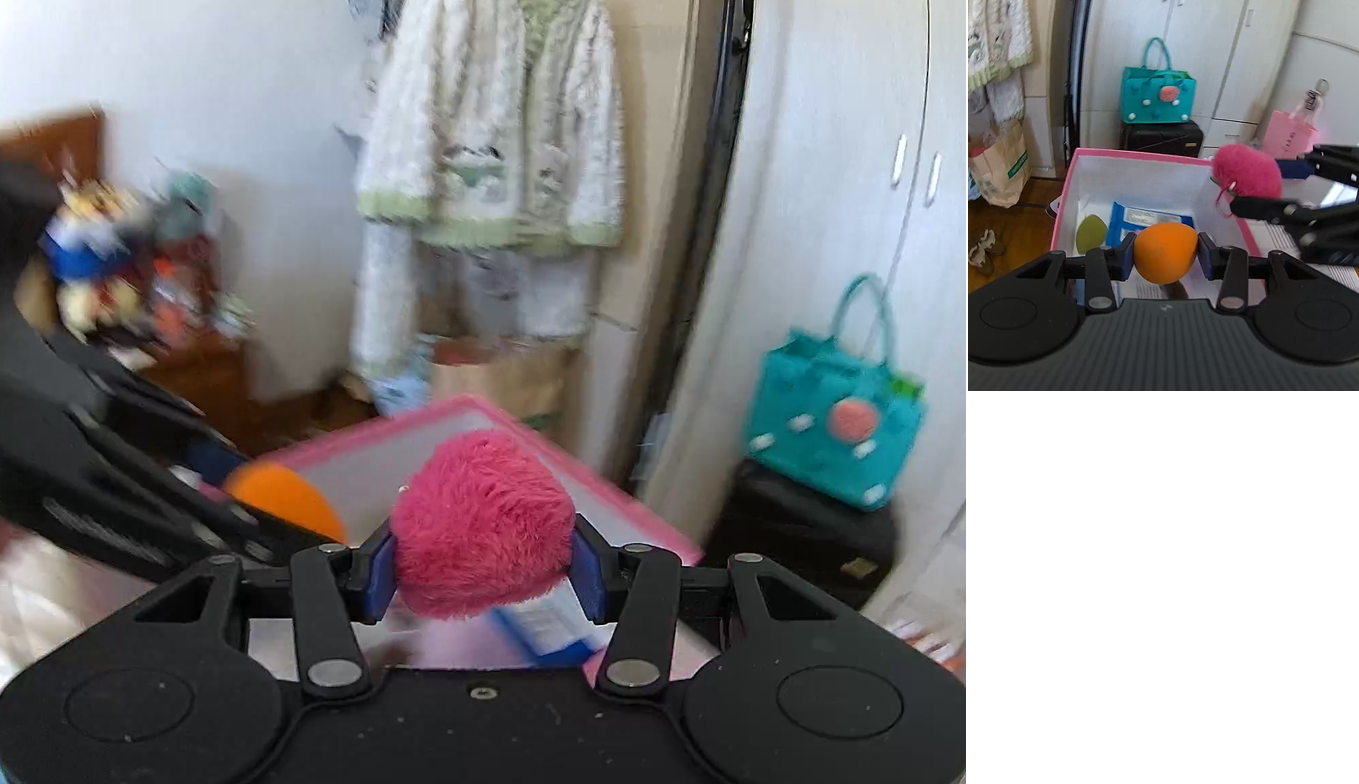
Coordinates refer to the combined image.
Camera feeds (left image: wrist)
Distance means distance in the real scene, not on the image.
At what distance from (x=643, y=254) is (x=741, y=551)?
690mm

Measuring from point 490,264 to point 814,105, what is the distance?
92.8 cm

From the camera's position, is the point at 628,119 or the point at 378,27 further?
the point at 378,27

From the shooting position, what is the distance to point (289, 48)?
1039 millimetres

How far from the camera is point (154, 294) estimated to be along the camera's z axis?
37.97 inches

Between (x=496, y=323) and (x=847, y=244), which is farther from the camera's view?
(x=496, y=323)

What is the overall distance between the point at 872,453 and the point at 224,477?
33.53 inches

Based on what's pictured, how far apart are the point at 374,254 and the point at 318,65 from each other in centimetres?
70.6

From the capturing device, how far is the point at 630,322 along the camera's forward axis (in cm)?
118.8

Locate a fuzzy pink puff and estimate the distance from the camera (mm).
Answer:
(484,533), 122 mm

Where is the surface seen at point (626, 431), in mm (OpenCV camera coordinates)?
(393, 104, 1352)

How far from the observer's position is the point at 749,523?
0.759 meters

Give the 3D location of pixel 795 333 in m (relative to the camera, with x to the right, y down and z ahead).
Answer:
(0.551, -0.110, 0.766)

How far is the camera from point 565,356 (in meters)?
1.287

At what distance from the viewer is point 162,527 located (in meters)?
0.103

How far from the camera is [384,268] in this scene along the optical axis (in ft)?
3.042

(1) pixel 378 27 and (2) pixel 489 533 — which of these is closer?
(2) pixel 489 533

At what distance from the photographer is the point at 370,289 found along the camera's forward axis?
0.955 meters

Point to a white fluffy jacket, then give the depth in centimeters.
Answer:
(497, 122), 82.0 centimeters
